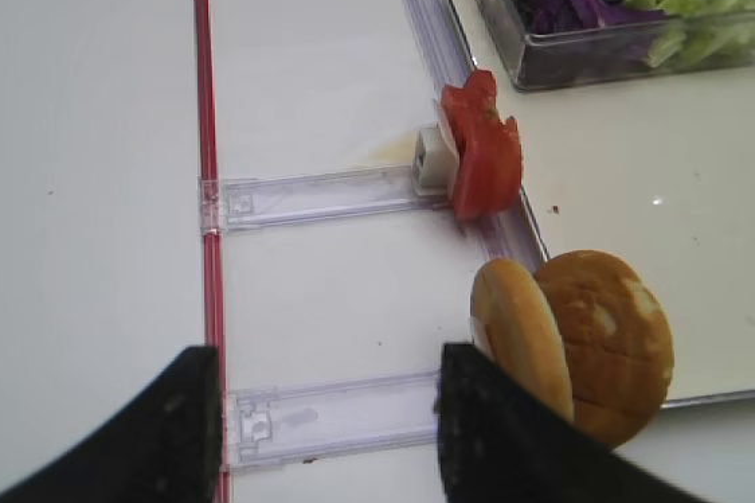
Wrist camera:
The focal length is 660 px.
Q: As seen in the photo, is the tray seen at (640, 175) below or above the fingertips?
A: above
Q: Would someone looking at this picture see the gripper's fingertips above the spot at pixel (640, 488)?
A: yes
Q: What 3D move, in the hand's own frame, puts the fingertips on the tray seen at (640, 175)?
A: 19.8 centimeters to the right, 4.5 centimeters down, 29.6 centimeters forward
